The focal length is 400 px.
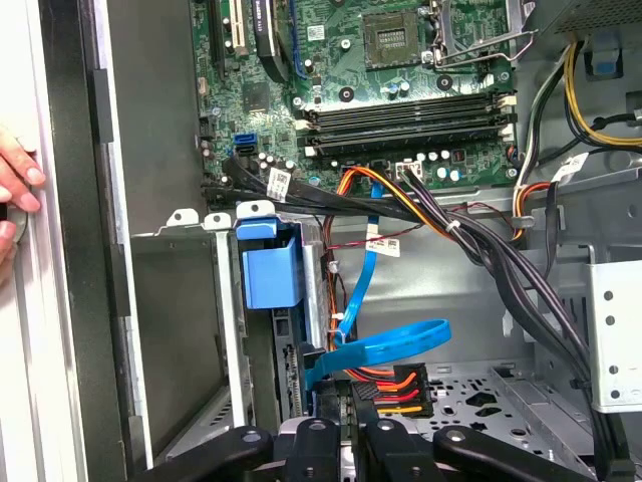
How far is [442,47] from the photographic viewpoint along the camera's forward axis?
0.297 metres

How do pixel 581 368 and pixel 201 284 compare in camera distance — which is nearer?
pixel 581 368

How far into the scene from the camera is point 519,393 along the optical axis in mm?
279

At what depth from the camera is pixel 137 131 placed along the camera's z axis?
221 mm

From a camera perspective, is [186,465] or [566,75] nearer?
[186,465]

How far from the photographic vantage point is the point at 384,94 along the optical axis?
1.005ft

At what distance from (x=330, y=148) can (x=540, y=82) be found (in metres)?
0.170

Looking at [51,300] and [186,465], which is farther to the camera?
[51,300]

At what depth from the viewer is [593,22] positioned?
255 mm

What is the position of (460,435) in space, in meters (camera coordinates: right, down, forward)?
(0.038, 0.051, 0.106)

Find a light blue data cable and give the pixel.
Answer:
(386, 344)

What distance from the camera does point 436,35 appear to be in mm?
295

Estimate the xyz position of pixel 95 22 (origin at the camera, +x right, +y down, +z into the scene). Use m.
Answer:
(-0.097, -0.097, 0.171)

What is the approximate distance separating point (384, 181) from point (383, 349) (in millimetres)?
121

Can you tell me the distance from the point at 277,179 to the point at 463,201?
0.153 meters

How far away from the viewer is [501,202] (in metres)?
0.304

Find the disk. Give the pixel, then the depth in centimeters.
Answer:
(272,269), 17.7 centimeters

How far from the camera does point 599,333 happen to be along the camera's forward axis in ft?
0.520

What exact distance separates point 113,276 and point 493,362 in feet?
0.934
